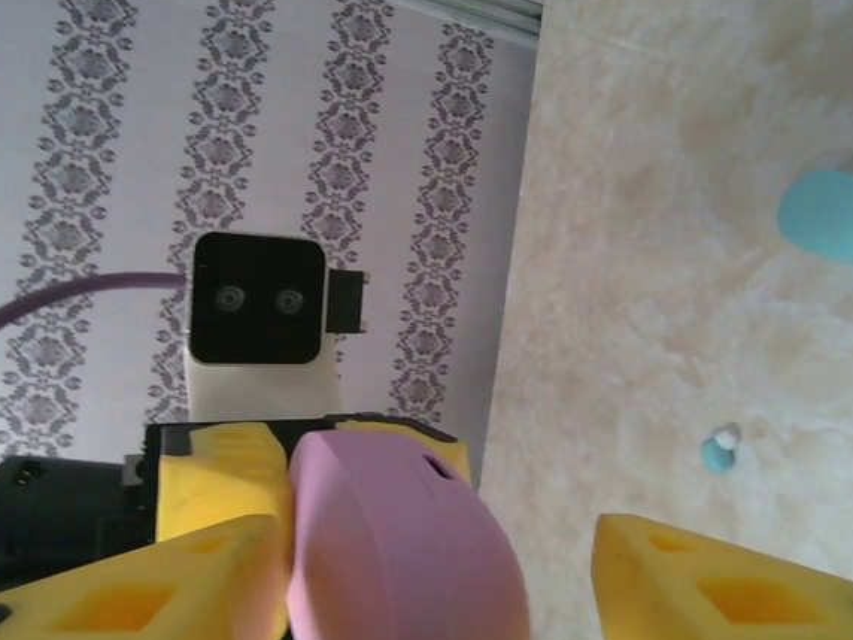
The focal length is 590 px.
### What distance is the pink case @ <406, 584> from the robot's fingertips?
1.7 centimeters.

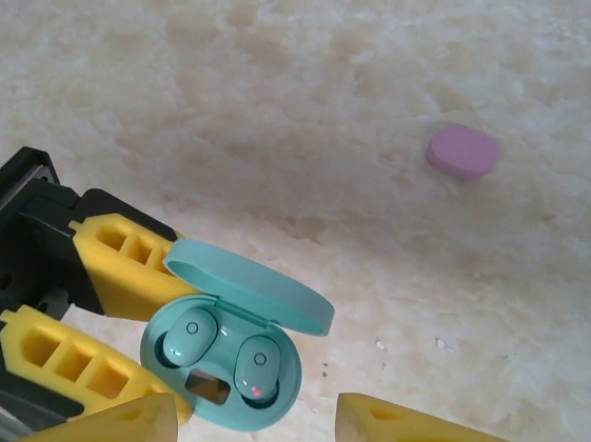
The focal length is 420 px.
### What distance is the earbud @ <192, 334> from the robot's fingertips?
5.4 centimeters.

